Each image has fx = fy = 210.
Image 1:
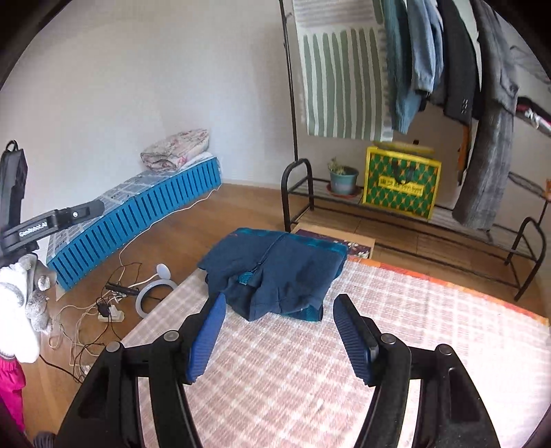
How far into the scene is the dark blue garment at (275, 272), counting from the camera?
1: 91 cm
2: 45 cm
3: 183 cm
2
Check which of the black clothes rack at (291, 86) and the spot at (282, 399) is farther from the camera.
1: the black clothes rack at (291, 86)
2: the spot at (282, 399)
1
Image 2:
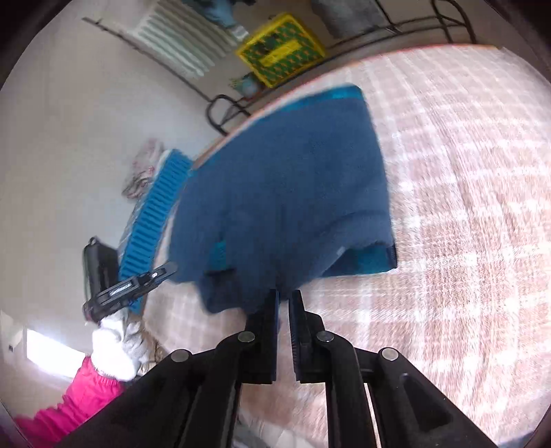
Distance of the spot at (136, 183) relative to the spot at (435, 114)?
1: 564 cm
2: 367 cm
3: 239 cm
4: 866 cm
3
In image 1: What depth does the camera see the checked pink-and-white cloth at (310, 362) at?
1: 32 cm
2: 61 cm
1
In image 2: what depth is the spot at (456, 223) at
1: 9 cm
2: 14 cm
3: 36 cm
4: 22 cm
2
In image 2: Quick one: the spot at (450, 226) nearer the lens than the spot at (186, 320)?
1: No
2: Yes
2
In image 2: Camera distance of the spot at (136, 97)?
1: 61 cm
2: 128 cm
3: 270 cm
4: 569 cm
2
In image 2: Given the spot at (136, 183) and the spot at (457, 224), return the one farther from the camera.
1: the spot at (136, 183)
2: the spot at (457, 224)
1
